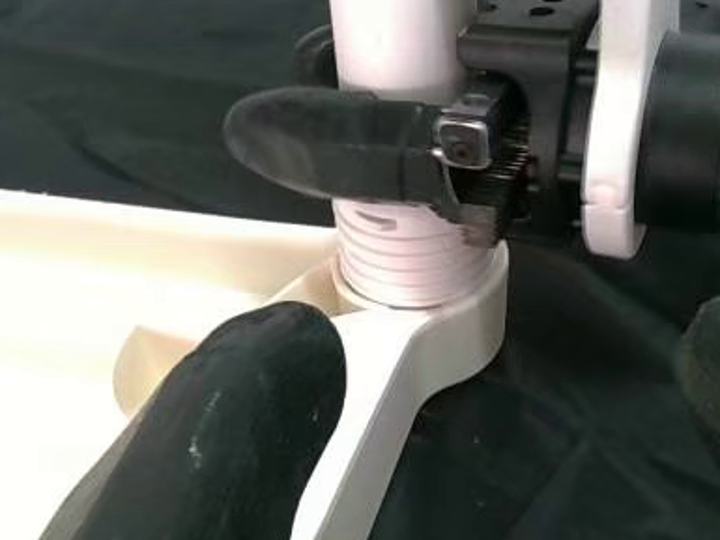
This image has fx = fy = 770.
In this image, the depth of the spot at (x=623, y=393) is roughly 0.22 m.
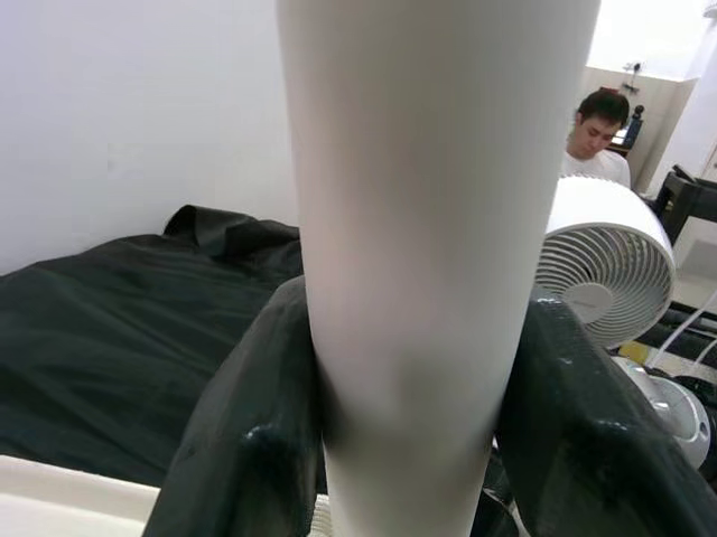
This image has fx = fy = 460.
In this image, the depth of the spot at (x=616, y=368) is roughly 0.06 m.
